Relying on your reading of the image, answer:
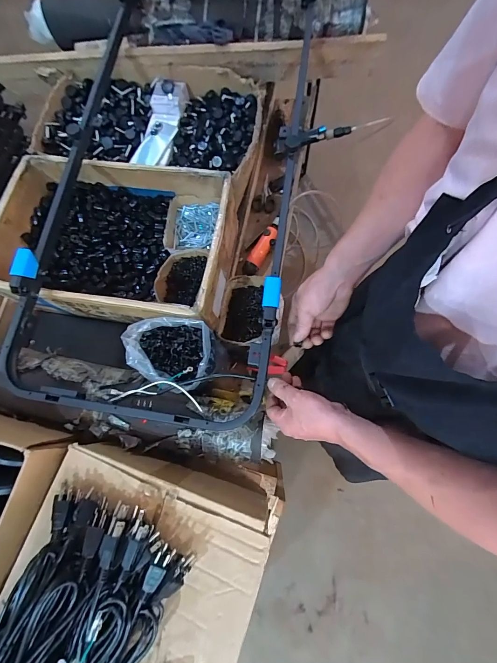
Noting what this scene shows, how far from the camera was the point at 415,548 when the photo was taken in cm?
124.8

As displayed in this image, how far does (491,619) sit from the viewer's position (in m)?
1.167

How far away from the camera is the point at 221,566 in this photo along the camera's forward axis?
18.43 inches

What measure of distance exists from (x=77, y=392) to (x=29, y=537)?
8.87 inches

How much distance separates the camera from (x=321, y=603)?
1232 mm

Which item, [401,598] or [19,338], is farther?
[401,598]

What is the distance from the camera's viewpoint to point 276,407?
0.548 metres

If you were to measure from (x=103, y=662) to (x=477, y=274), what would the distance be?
0.613 meters

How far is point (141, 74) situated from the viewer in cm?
88.8

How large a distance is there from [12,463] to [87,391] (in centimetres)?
15.4

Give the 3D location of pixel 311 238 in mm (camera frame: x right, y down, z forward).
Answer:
(302, -451, 1551)

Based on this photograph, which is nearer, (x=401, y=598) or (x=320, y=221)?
(x=401, y=598)

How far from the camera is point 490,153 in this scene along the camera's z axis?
24.0 centimetres

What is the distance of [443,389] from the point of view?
0.292m

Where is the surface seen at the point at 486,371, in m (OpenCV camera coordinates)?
(0.205, 0.034, 0.284)

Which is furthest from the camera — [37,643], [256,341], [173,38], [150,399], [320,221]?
[320,221]

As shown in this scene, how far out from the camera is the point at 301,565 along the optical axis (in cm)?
125.9

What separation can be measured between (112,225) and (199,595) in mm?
794

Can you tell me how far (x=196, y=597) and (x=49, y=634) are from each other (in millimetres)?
187

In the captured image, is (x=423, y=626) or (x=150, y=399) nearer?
(x=150, y=399)

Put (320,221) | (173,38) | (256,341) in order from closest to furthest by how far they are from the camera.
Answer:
(256,341) < (173,38) < (320,221)

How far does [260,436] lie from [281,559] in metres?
0.993

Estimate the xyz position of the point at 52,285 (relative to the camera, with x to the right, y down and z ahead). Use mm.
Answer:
(-479, -114, 768)
